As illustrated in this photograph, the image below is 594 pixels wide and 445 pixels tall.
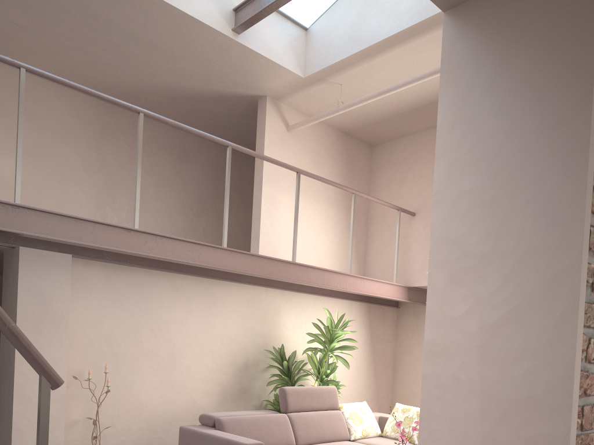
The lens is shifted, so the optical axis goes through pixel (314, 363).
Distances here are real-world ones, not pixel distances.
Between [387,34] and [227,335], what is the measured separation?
10.9 feet

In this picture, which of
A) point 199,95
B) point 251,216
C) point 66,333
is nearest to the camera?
point 66,333

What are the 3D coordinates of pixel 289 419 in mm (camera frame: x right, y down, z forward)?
(-246, 553, 5156)

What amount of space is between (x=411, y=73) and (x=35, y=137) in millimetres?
4247

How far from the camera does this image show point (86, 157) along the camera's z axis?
639cm

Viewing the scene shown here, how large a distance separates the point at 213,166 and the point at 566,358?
7.39 meters

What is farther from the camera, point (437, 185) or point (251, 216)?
point (251, 216)

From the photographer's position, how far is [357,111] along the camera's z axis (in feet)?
21.0

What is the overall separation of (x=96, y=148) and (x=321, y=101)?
9.25 feet

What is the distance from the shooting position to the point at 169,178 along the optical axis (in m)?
7.17

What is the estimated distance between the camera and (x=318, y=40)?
217 inches

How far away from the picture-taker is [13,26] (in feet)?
16.5

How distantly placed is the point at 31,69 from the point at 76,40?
6.36ft

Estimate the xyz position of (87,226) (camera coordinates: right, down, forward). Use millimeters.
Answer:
(-1728, -1038, 3993)

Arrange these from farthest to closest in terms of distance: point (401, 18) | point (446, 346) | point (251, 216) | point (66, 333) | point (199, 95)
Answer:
1. point (251, 216)
2. point (199, 95)
3. point (401, 18)
4. point (66, 333)
5. point (446, 346)

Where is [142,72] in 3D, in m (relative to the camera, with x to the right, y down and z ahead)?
(-1.87, -3.17, 5.73)

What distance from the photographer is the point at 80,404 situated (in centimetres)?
473

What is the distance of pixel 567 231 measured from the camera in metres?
1.14

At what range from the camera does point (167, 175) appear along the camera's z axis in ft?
23.5

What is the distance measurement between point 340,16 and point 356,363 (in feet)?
13.3

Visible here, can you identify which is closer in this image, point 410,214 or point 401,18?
point 401,18

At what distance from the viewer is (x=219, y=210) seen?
305 inches

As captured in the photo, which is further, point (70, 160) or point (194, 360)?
point (70, 160)
